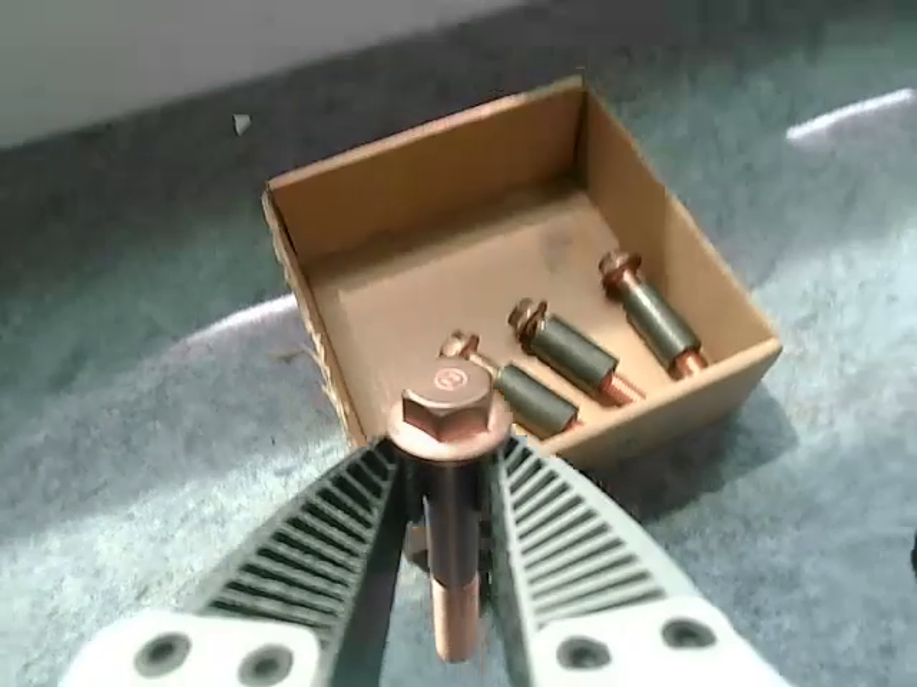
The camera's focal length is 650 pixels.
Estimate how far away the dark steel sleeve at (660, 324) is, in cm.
28.5
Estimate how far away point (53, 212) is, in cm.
33.4
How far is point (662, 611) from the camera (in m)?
0.077
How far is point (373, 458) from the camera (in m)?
0.114
